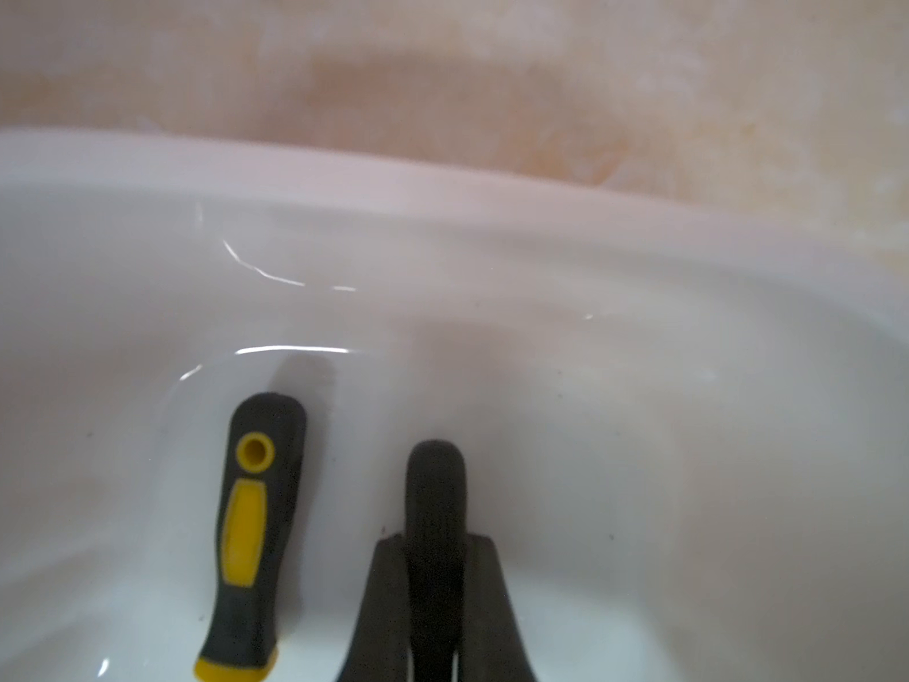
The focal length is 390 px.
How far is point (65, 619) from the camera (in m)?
0.096
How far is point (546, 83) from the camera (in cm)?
10.7
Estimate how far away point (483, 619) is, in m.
0.067
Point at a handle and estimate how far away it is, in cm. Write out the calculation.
Location: (236, 659)
Edge pixels: (215, 536), (285, 546)
Apparent span = √((285 - 215)² + (546 - 536)²) = 71 px
Actual span ≈ 1.6 cm
Depth = focal length · actual span / apparent span = 390 · 1.6 / 71 = 8.8 cm
